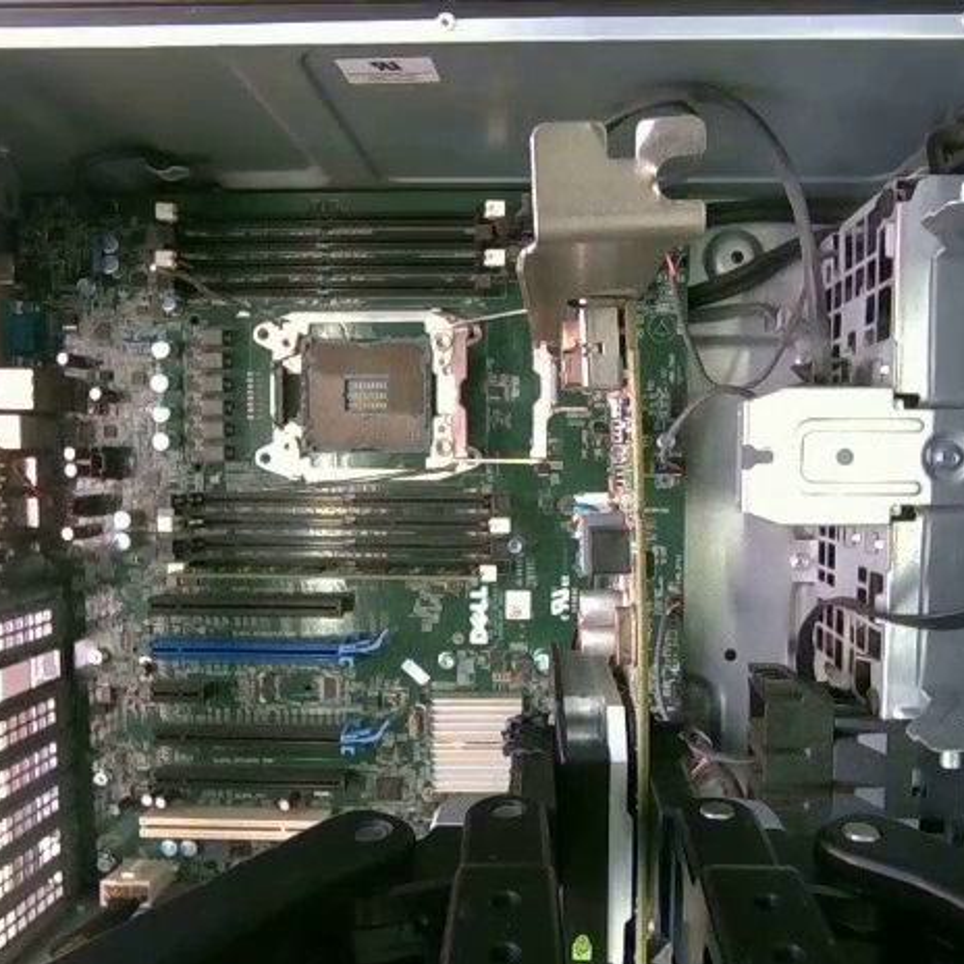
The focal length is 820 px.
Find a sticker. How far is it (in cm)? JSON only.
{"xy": [387, 69], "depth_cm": 25.5}
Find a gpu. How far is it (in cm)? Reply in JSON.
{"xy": [597, 730], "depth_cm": 13.6}
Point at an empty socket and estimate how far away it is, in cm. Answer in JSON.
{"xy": [354, 395], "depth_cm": 36.8}
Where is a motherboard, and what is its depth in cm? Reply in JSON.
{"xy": [306, 541], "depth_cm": 37.2}
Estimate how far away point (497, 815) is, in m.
0.109
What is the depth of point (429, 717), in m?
0.377
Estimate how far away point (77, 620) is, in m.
0.381
